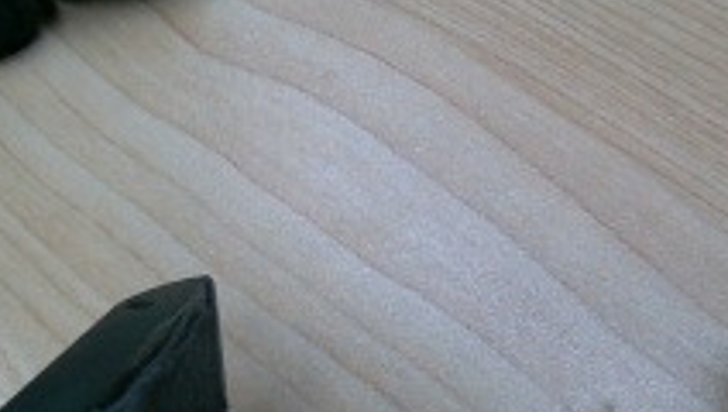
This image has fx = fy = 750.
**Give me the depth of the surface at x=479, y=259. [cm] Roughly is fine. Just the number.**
11

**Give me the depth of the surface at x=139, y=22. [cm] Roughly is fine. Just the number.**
15

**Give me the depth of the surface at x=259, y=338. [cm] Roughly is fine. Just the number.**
11

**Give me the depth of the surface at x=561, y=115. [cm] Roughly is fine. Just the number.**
13

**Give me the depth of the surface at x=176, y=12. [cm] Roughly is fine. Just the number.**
15

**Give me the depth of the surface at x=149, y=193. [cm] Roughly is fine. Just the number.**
13

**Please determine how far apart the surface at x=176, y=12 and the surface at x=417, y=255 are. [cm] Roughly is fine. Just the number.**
7

